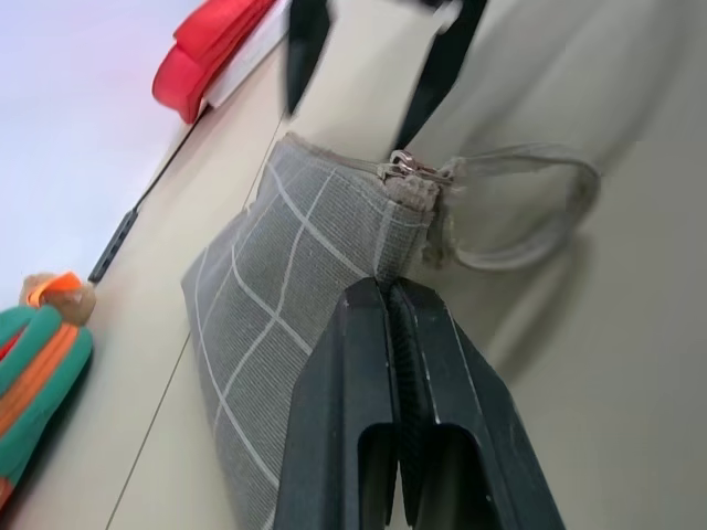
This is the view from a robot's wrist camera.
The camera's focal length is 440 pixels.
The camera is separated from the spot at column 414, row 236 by 92 mm.
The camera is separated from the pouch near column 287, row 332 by 129 mm.
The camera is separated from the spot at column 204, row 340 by 184 mm.
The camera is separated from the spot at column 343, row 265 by 109 mm.
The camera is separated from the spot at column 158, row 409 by 261 mm.
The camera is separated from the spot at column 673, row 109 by 123 mm.
